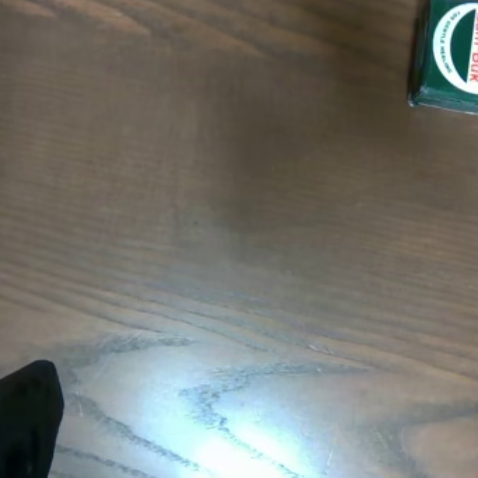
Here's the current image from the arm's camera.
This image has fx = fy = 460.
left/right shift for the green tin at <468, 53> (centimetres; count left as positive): -11.3
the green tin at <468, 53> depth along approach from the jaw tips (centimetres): 21.1
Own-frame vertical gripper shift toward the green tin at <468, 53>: up
